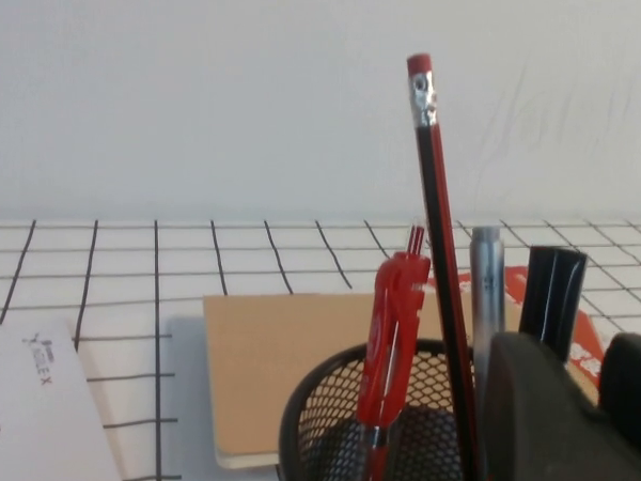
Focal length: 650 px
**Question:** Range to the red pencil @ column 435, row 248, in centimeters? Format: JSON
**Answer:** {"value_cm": 19.3}

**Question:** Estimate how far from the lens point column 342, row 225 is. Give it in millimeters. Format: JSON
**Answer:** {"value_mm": 603}

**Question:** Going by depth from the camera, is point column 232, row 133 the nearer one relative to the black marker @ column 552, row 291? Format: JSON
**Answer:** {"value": false}

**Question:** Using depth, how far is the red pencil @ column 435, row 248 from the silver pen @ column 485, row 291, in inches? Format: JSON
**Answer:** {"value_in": 0.8}

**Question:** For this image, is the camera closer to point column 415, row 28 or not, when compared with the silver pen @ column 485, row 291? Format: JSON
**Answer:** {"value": false}

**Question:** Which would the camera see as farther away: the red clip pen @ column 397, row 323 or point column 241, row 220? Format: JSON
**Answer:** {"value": "point column 241, row 220"}

